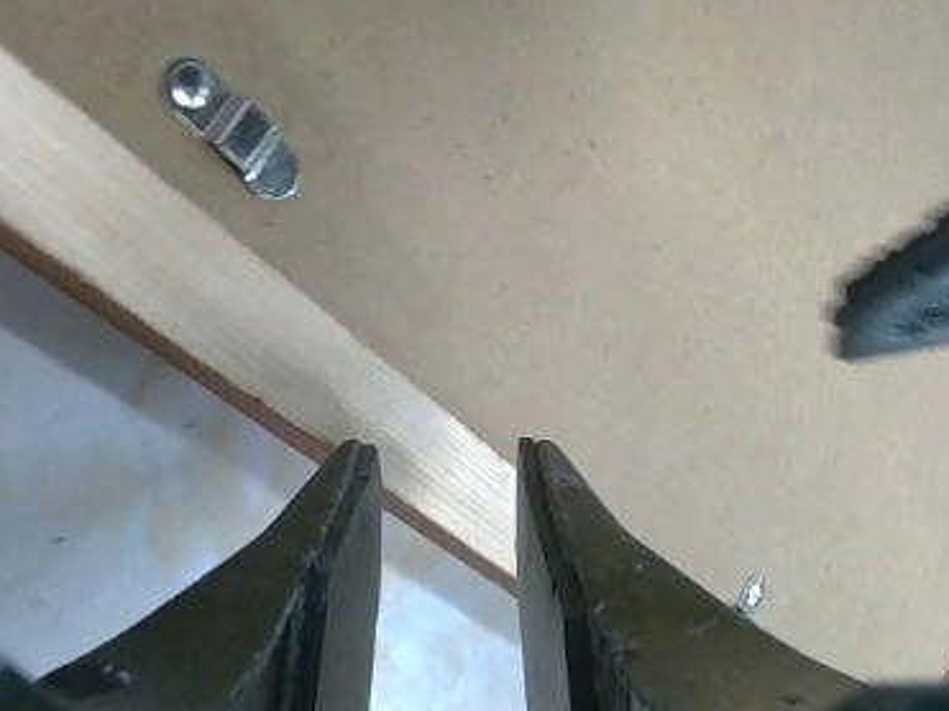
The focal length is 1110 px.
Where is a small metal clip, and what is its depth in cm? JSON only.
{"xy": [221, 116], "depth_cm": 14.1}
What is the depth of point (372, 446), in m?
0.148
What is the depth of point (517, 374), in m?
0.186
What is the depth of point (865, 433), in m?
0.269
